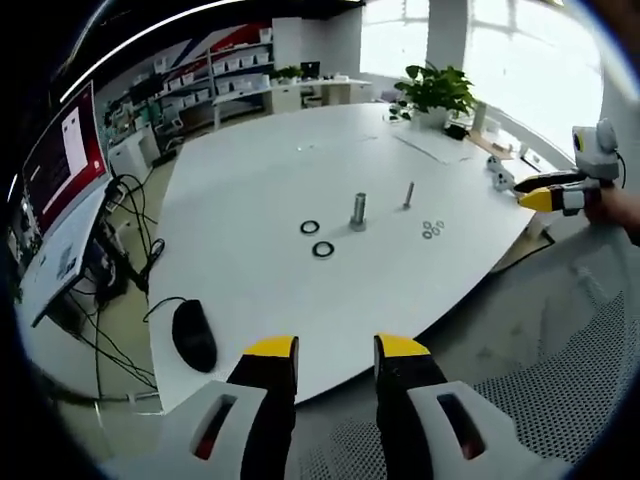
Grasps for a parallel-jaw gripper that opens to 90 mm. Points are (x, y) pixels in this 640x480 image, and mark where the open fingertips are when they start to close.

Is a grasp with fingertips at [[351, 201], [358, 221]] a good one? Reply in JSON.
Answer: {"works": true}

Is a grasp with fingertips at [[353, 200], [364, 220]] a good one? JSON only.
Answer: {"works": true}

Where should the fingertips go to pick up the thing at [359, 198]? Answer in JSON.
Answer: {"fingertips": [[348, 210], [370, 213]]}

